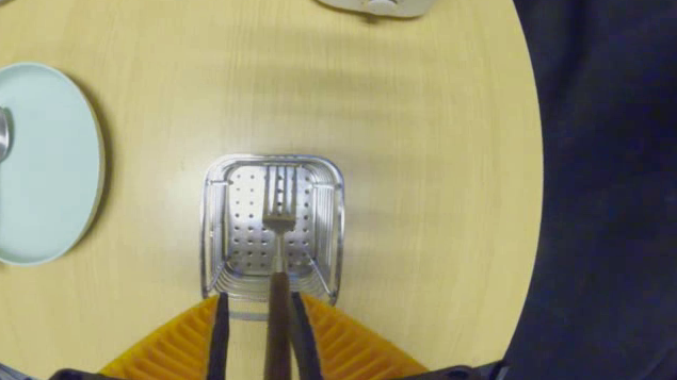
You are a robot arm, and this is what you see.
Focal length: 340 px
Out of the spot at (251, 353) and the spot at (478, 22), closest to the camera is the spot at (251, 353).
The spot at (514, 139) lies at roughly 0.319 metres from the camera.
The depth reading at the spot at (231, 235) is 0.252 metres.
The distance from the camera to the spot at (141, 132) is 0.245 metres.
